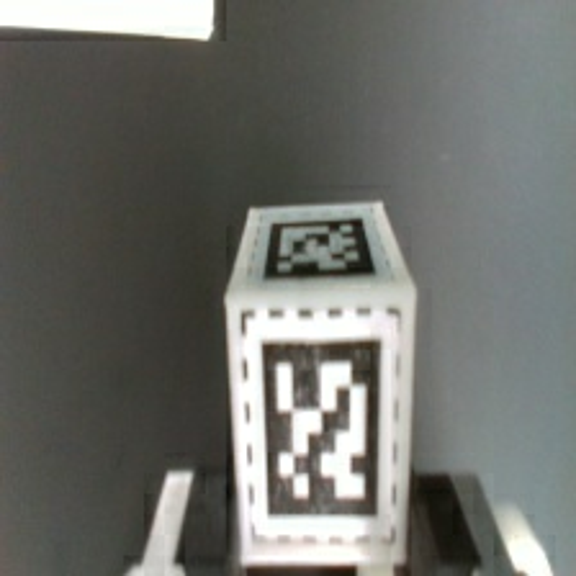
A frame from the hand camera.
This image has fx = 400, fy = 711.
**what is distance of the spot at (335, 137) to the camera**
Along the camera's viewing axis, the spot at (335, 137) is 21.1 centimeters out.

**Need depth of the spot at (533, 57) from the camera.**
In this image, the depth of the spot at (533, 57) is roughly 21.0 centimeters.

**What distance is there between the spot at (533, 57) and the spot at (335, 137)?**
The real-world distance between the spot at (533, 57) and the spot at (335, 137) is approximately 10.4 centimeters.

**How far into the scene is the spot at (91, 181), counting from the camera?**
The range from the camera to the spot at (91, 181) is 20.9 centimeters.

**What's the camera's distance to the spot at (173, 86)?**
Seen from the camera, the spot at (173, 86) lies at a depth of 20.4 centimeters.

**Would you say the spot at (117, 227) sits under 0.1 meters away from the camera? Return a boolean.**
false

